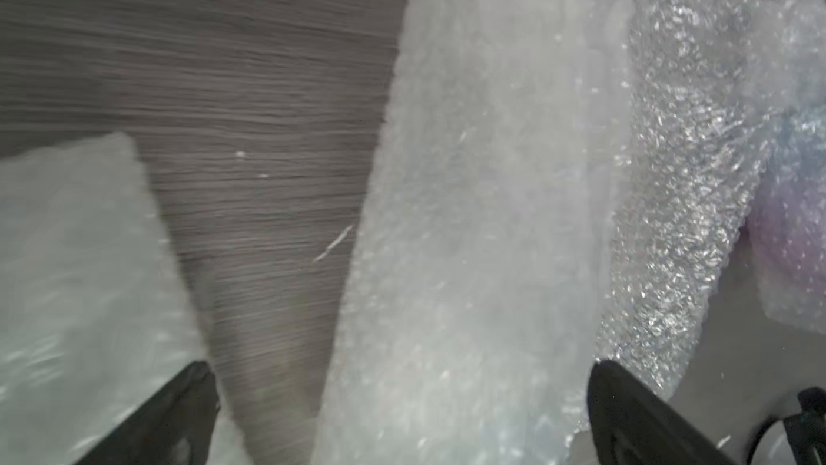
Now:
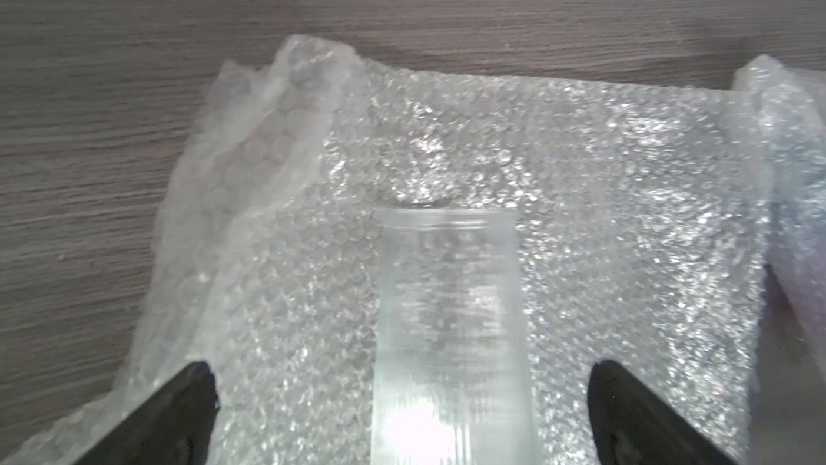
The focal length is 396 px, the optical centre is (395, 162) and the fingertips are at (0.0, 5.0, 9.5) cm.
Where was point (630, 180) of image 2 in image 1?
[657, 72]
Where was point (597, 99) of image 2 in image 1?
out of view
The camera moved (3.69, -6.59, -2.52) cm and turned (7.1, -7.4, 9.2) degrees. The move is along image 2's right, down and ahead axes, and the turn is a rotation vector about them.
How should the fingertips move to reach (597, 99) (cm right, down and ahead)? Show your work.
In image 1: out of view, so can't triangulate
Depth by eye ≈ 26.3 cm
Right of the camera ≈ 13.4 cm
Down from the camera ≈ -3.9 cm
Offset = (right, down, depth) - fingertips = (13.4, -3.9, 26.3) - (0.0, 5.0, 9.5) = (13.4, -8.9, 16.8) cm
If I closed now, would that point be between the fingertips? no
